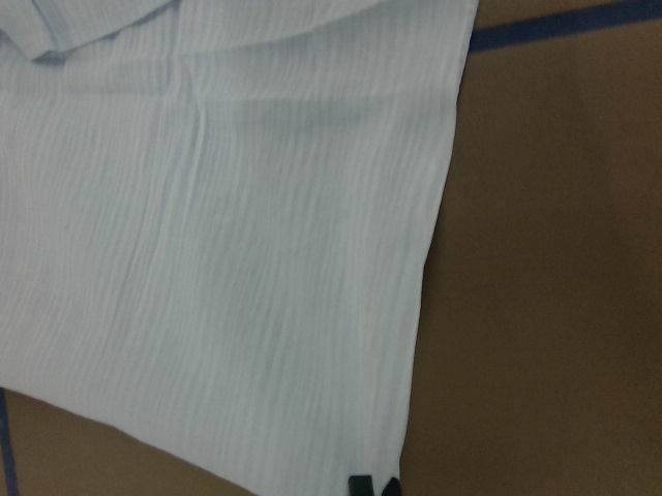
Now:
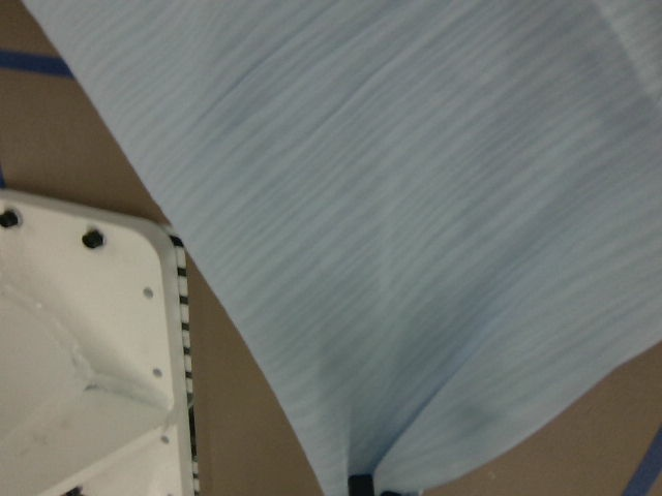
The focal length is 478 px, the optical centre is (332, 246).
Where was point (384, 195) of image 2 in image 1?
out of view
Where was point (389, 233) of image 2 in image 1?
out of view
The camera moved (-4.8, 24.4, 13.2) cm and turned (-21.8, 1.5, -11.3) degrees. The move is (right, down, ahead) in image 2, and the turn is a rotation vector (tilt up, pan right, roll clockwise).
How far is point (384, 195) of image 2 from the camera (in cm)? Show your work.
In image 1: out of view, so can't triangulate
Estimated depth ~ 21.1 cm
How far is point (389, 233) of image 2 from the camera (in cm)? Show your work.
In image 1: out of view, so can't triangulate
Estimated depth ~ 21.3 cm
